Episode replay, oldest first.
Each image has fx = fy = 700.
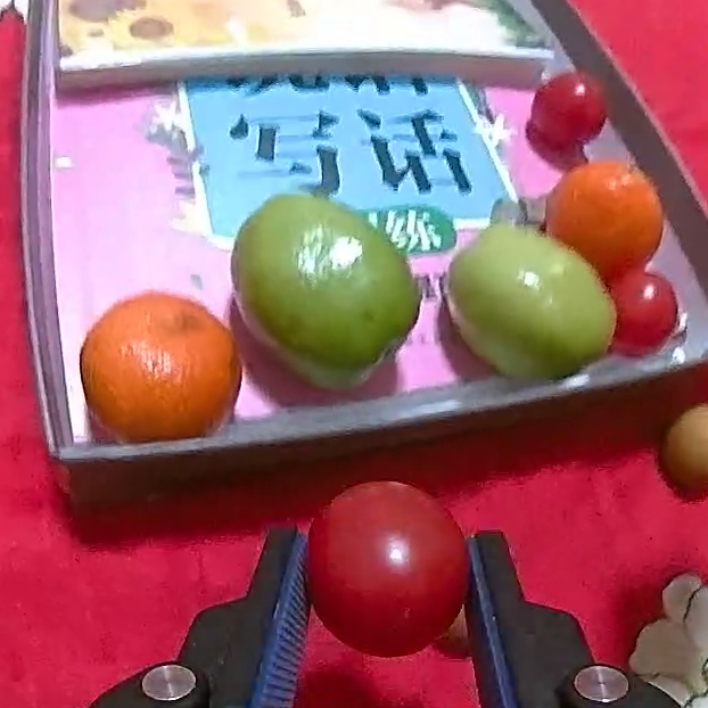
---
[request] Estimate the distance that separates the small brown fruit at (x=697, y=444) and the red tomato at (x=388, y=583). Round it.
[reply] 15 centimetres
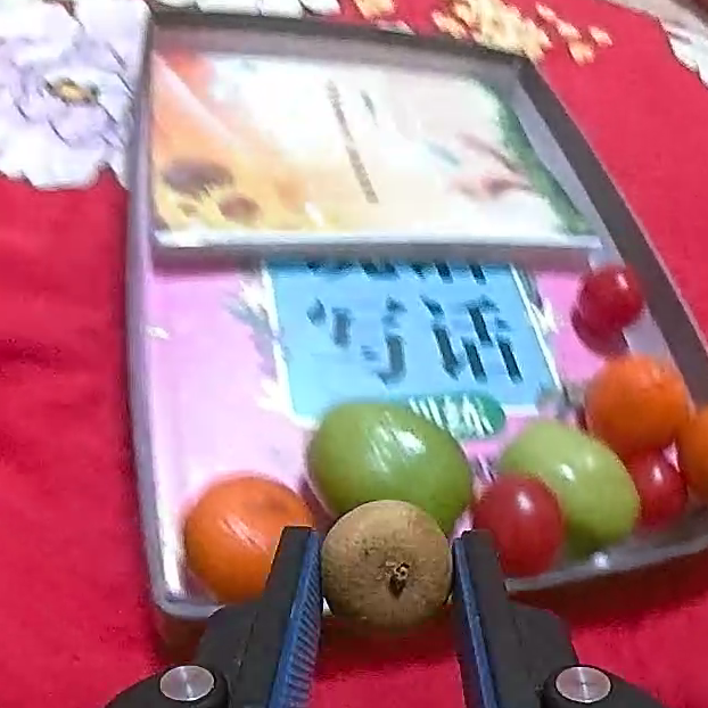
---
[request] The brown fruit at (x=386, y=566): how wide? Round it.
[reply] 2 centimetres
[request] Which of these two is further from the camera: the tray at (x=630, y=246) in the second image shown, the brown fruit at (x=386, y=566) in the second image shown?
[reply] the tray
